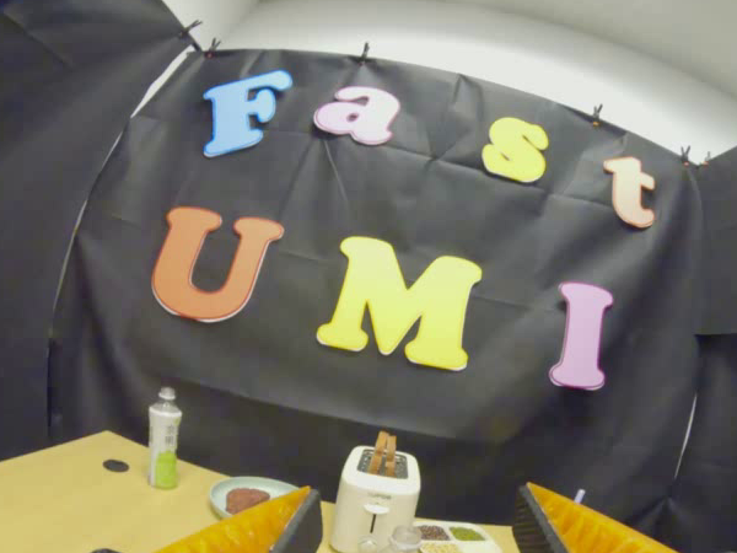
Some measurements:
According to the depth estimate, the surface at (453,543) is 53 centimetres from the camera.
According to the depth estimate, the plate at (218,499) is 56 centimetres from the camera.
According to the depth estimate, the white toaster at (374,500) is 49 centimetres from the camera.
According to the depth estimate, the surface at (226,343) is 87 centimetres from the camera.
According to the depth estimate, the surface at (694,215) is 97 centimetres from the camera.
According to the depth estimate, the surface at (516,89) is 114 centimetres from the camera.
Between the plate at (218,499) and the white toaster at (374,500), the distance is 30 centimetres.
